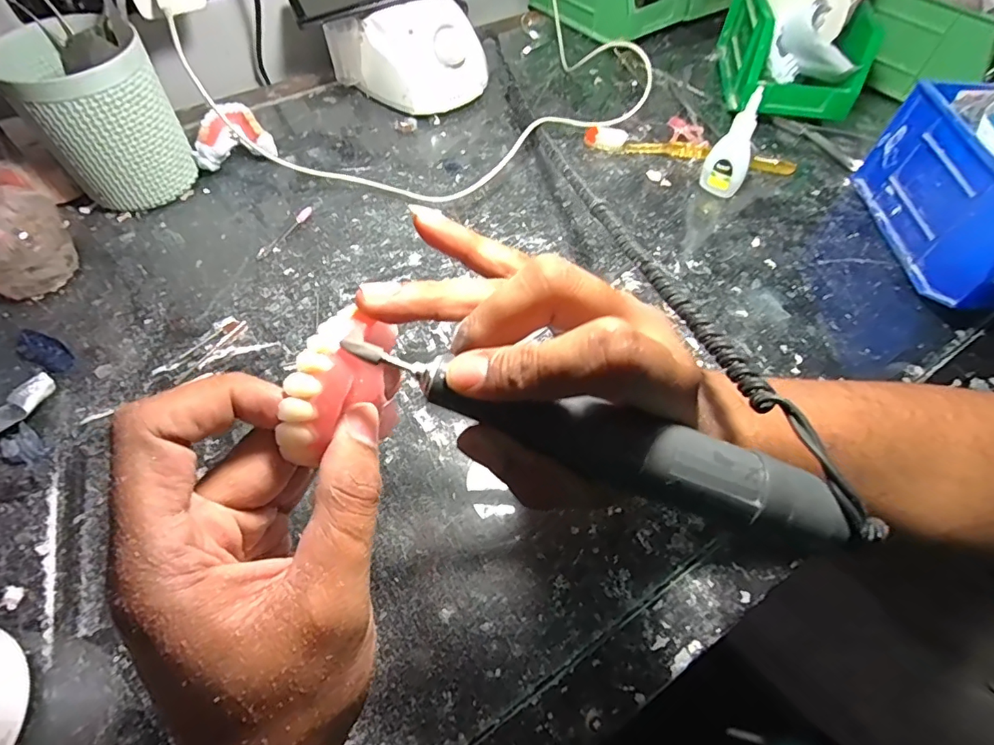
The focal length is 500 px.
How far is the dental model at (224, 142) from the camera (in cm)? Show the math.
Edge pixels: (193, 154), (271, 134)
True size across the line of sight ≈ 7.0 cm
Size in pixels = sqrt((271 - 193)^2 + (154 - 134)^2) = 81 px
Distance from the camera = focal length * true size / size in pixels = 500 * 7.0 / 81 = 43.2 cm
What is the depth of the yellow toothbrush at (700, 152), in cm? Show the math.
Edge pixels: (584, 136), (796, 167)
True size across the line of sight ≈ 19.6 cm
Size in pixels = sqrt((796 - 584)^2 + (167 - 136)^2) = 214 px
Distance from the camera = focal length * true size / size in pixels = 500 * 19.6 / 214 = 45.8 cm
